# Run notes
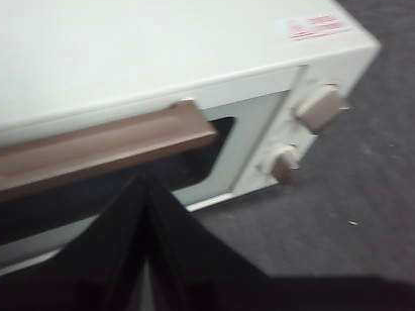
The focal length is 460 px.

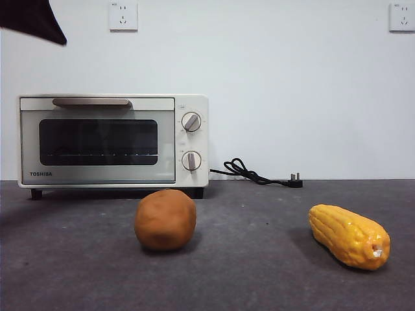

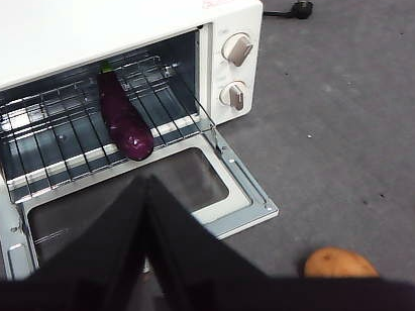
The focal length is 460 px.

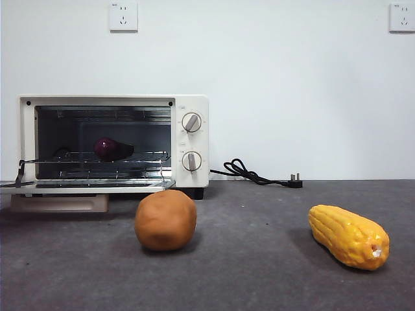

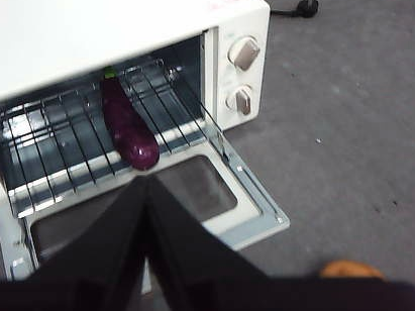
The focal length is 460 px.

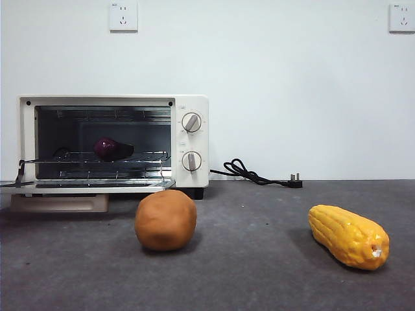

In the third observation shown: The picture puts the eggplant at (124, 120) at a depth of 51.7 cm.
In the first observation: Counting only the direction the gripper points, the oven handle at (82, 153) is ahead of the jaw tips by 9.8 cm.
